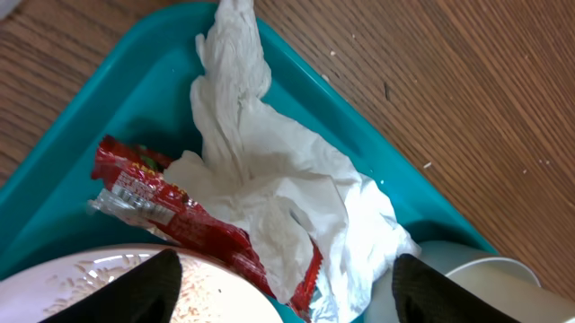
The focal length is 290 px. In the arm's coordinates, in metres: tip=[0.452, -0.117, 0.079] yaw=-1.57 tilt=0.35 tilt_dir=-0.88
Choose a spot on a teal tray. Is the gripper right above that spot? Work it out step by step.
Teal tray: pixel (130, 103)
Where the gripper would land: (266, 224)
Gap right in the image ≈ -0.059 m
Gap up in the image ≈ 0.049 m
Image right, in the arm's axes = (cos(yaw), sin(yaw)) = (cos(-1.57), sin(-1.57)) = (0.001, -1.000)
Image up, in the arm's axes = (-sin(yaw), cos(yaw)) = (1.000, 0.001)
Move = gap right × image right + gap up × image up = -0.059 × (0.001, -1.000) + 0.049 × (1.000, 0.001) = (0.049, 0.059) m
New position = tip + move = (0.452, -0.117) + (0.049, 0.059) = (0.501, -0.058) m
Distance to move = √(0.049² + 0.059²) = 0.077 m
Lined up (within 0.02 m)? 0.077 ≥ 0.02, so no
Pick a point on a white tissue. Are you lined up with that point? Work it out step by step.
White tissue: pixel (274, 182)
Where the gripper would land: (266, 224)
Gap right in the image ≈ 0.005 m
Gap up in the image ≈ 0.018 m
Image right, in the arm's axes = (cos(yaw), sin(yaw)) = (cos(-1.57), sin(-1.57)) = (0.001, -1.000)
Image up, in the arm's axes = (-sin(yaw), cos(yaw)) = (1.000, 0.001)
Move = gap right × image right + gap up × image up = 0.005 × (0.001, -1.000) + 0.018 × (1.000, 0.001) = (0.018, -0.005) m
New position = tip + move = (0.452, -0.117) + (0.018, -0.005) = (0.470, -0.122) m
Distance to move = √(0.018² + (-0.005)²) = 0.019 m
Lined up (within 0.02 m)? 0.019 < 0.02, so yes
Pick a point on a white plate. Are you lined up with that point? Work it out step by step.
White plate: pixel (45, 288)
Where the gripper would land: (266, 224)
Gap right in the image ≈ -0.108 m
Gap up in the image ≈ -0.045 m
Image right, in the arm's axes = (cos(yaw), sin(yaw)) = (cos(-1.57), sin(-1.57)) = (0.001, -1.000)
Image up, in the arm's axes = (-sin(yaw), cos(yaw)) = (1.000, 0.001)
Move = gap right × image right + gap up × image up = -0.108 × (0.001, -1.000) + (-0.045) × (1.000, 0.001) = (-0.045, 0.108) m
New position = tip + move = (0.452, -0.117) + (-0.045, 0.108) = (0.407, -0.009) m
Distance to move = √((-0.045)² + 0.108²) = 0.117 m
Lined up (within 0.02 m)? 0.117 ≥ 0.02, so no
